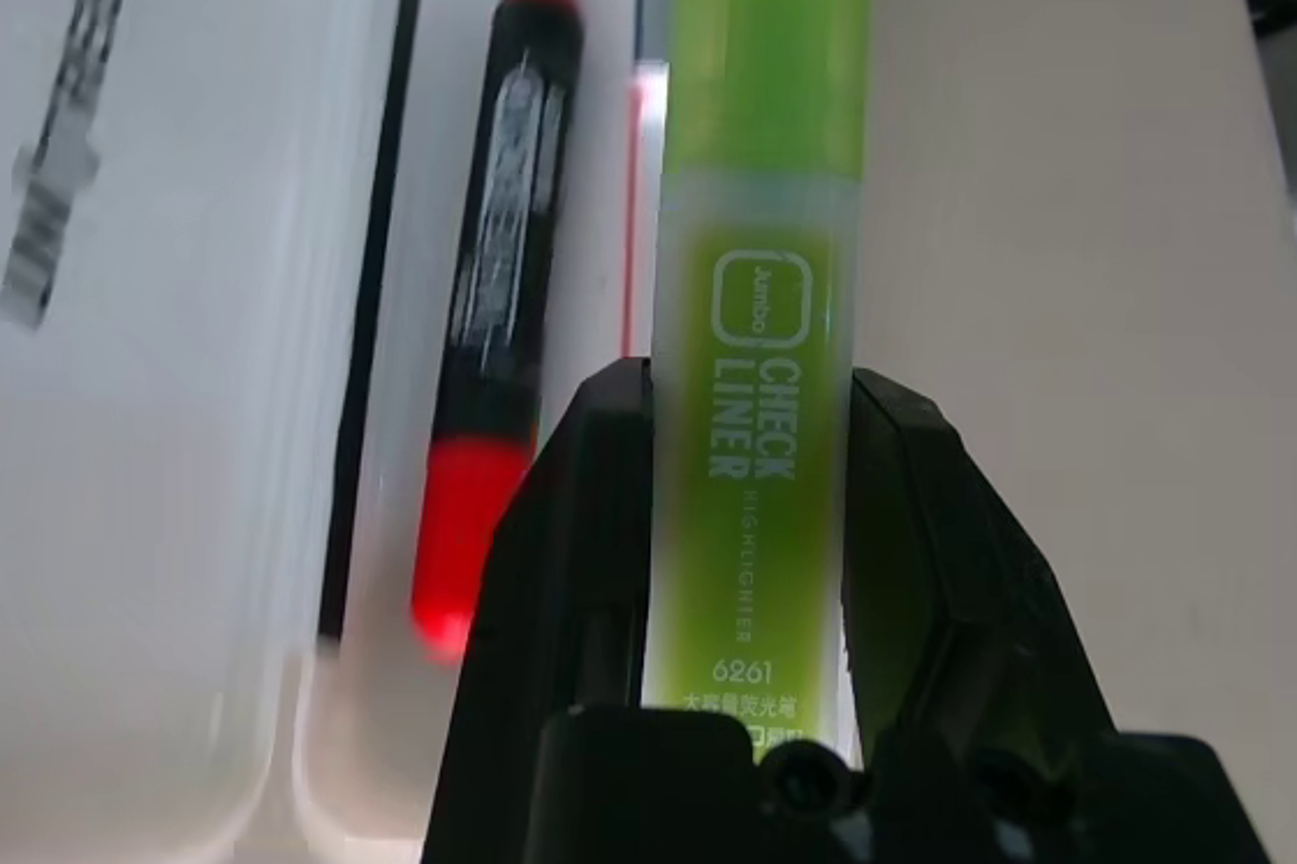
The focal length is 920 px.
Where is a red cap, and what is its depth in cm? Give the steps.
Position in the image: (475, 473)
Opposite edges: (419, 629), (486, 439)
Size in pixels = √((486 - 419)² + (629 - 439)²) = 201 px
Physical size ≈ 3.2 cm
Distance = focal length × physical size / size in pixels = 920 × 3.2 / 201 = 14.6 cm
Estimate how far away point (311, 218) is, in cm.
16.0
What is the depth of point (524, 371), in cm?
15.5
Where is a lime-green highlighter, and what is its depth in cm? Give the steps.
Position in the image: (763, 149)
Opposite edges: (653, 329), (850, 337)
Size in pixels = √((850 - 653)² + (337 - 329)²) = 197 px
Physical size ≈ 2.3 cm
Distance = focal length × physical size / size in pixels = 920 × 2.3 / 197 = 10.7 cm
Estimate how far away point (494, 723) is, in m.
0.066
